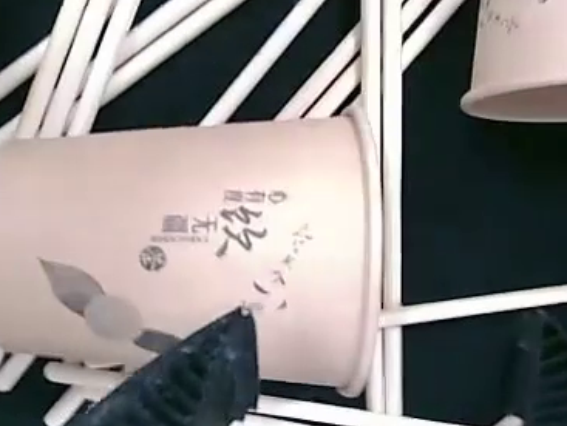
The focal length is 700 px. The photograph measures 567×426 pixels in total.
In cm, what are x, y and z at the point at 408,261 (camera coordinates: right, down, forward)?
(4.1, 1.6, 22.6)

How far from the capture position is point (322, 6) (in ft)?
0.70

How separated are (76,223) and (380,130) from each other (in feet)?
0.33

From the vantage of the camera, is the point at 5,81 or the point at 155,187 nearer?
the point at 155,187

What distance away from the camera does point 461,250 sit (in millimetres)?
227

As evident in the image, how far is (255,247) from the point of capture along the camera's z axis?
0.15m

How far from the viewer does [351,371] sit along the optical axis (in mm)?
155

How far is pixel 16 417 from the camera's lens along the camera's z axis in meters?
0.22

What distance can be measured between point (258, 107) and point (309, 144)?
0.07 meters

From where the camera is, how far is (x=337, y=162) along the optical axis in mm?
150

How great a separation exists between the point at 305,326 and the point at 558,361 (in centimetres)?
5.6

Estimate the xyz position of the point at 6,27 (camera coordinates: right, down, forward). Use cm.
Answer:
(-7.9, -5.3, 20.5)

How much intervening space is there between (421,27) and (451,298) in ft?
0.29

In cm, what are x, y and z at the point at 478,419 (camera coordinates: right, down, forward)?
(6.6, 7.0, 23.4)

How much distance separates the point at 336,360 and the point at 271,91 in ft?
0.31

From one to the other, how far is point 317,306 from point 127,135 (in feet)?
0.19

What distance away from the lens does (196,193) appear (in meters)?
0.15

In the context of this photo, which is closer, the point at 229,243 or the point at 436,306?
the point at 229,243

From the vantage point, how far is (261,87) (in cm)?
21.5

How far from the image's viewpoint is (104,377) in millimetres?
213

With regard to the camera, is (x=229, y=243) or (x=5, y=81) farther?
(x=5, y=81)
